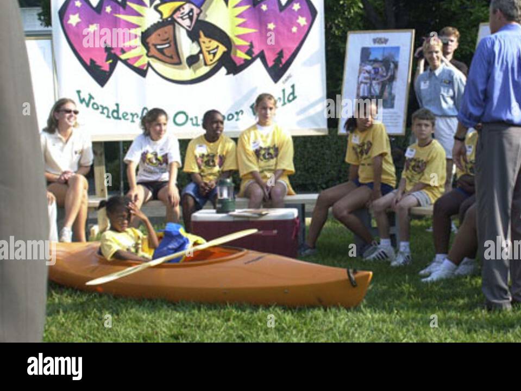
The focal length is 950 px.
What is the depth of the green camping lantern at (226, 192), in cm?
886.7
